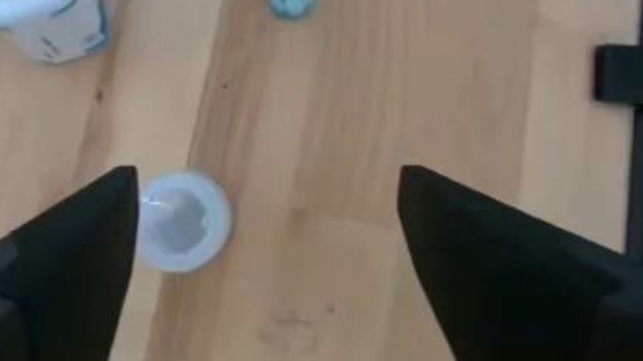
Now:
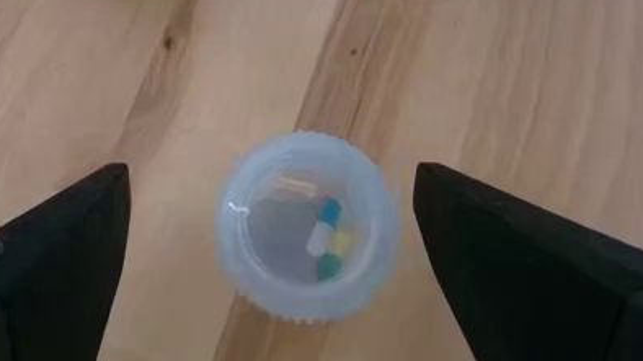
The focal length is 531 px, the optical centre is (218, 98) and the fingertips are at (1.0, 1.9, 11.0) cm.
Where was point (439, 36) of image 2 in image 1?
[281, 67]
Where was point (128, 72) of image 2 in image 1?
[73, 122]
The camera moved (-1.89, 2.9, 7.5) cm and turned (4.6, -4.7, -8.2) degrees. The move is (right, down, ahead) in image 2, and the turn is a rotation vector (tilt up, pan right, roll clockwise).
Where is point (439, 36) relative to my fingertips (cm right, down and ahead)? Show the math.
In image 1: (281, 67)
Lens distortion: small
With the camera's turn undone = (281, 67) rotated by (-4.6, 4.7, 8.2) degrees = (326, 122)
Disparity in x = 326 - 439 = -113 px
Pixels from centre = 326 - 218 = 108 px
Depth = (focal length · move right - pixels from centre · move ahead) / disparity = (531 · (-1.89) - 108 · 7.5) / (-113) = (-1003.59 - 810) / (-113) = -1813.59 / (-113) = 16.0 cm
Right of the camera = (x - centre x) · depth / focal length = (439 - 218) · 16.0 / 531 = 6.7 cm
Down from the camera = (y - centre y) · depth / focal length = (36 - 98) · 16.0 / 531 = -1.9 cm
From the fingertips = (right, down, depth) - fingertips = (6.7, -1.9, 16.0) - (1.0, 1.9, 11.0) = (5.7, -3.8, 5.0) cm
Between the fingers? no
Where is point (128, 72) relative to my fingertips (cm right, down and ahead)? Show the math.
In image 1: (73, 122)
Lens distortion: small
With the camera's turn undone = (73, 122) rotated by (-4.6, 4.7, 8.2) degrees = (113, 146)
Disparity in y = 146 - 72 = 74 px
Pixels from centre = 146 - 98 = 48 px
Depth = (focal length · move down - pixels from centre · move ahead) / disparity = (531 · 2.9 - 48 · 7.5) / 74 = (1539.9 - 360) / 74 = 1179.9 / 74 = 15.9 cm
Right of the camera = (x - centre x) · depth / focal length = (128 - 218) · 15.9 / 531 = -2.7 cm
Down from the camera = (y - centre y) · depth / focal length = (72 - 98) · 15.9 / 531 = -0.8 cm
From the fingertips = (right, down, depth) - fingertips = (-2.7, -0.8, 15.9) - (1.0, 1.9, 11.0) = (-3.7, -2.7, 4.9) cm
Between the fingers? no
